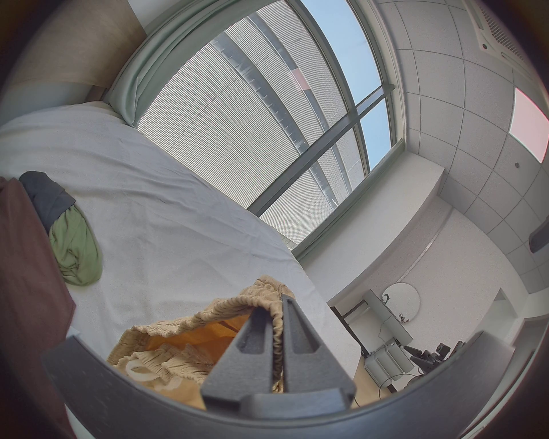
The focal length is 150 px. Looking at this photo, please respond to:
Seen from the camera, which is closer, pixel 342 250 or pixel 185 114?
pixel 185 114

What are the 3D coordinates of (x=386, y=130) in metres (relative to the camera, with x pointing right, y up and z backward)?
(1.796, 1.425, -1.788)

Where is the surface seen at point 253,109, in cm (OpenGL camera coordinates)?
(-16.6, 88.6, -101.4)

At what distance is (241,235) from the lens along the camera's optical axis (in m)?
0.831

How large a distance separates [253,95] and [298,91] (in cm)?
43.8

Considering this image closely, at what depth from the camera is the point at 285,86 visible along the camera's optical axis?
99.2 cm

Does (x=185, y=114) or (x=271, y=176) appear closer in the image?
(x=185, y=114)

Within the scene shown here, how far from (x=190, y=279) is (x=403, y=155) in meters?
3.199

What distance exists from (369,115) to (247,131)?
1659 mm

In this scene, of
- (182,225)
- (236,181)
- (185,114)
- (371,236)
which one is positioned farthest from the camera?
(371,236)

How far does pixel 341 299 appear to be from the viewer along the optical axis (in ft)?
6.963

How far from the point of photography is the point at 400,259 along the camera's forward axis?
1921mm

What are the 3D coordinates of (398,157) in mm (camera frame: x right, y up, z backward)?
(2138, 1063, -1957)

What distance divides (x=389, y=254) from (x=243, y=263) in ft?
7.826

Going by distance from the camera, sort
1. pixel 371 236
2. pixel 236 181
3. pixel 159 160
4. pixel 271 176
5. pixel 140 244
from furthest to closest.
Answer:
pixel 371 236 → pixel 271 176 → pixel 236 181 → pixel 159 160 → pixel 140 244

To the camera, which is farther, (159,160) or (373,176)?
(373,176)

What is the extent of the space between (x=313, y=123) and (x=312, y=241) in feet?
4.952

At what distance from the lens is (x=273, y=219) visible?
5.605 ft

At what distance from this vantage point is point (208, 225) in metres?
0.619

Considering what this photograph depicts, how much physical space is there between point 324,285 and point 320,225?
845mm

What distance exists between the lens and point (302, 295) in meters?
0.824

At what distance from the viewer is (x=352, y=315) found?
6.482 ft

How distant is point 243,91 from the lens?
2.920 feet
